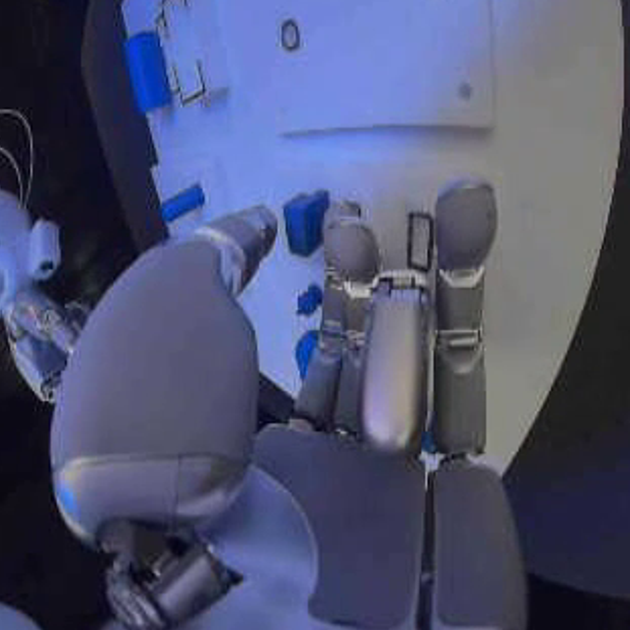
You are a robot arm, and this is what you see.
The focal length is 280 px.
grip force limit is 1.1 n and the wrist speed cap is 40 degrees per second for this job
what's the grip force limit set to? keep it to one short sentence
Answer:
the grip force limit is 1.1 n.
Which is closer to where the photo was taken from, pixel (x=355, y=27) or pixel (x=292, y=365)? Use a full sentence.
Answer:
Looking at pixel (x=355, y=27) and pixel (x=292, y=365), what sits nearer the lens is pixel (x=355, y=27).
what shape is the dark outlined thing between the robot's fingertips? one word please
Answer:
rectangle
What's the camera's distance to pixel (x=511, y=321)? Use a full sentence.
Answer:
Pixel (x=511, y=321) sits 11.2 cm from the camera.
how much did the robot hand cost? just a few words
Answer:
can't tell from the photo
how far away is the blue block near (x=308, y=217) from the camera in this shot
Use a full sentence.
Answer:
The blue block near (x=308, y=217) lies at roughly 12.9 cm from the camera.
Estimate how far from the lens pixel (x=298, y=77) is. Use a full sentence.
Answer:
The range from the camera to pixel (x=298, y=77) is 11.2 cm.
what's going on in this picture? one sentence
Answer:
a grey robot hand is reaching over a white table with several blue objects and a few dark-outlined shapes on it, with more robot parts off to the left.
